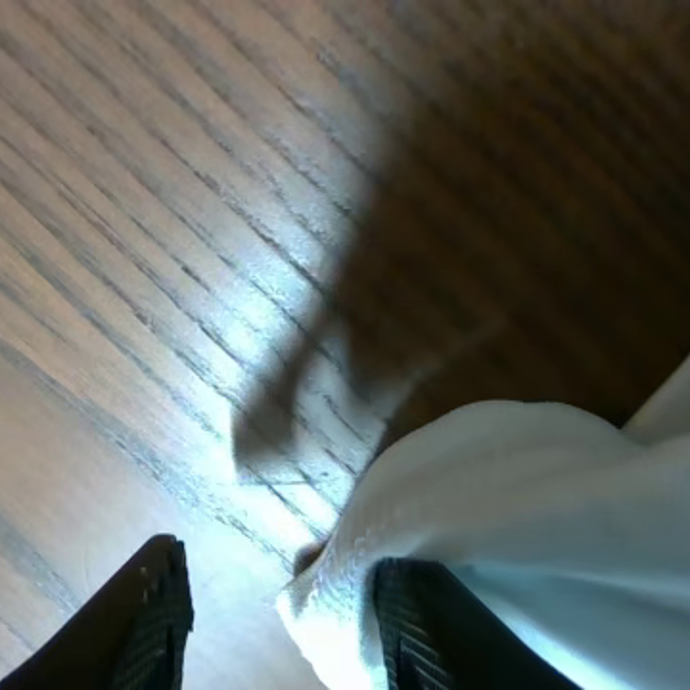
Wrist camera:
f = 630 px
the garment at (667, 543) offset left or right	5.5 cm to the right
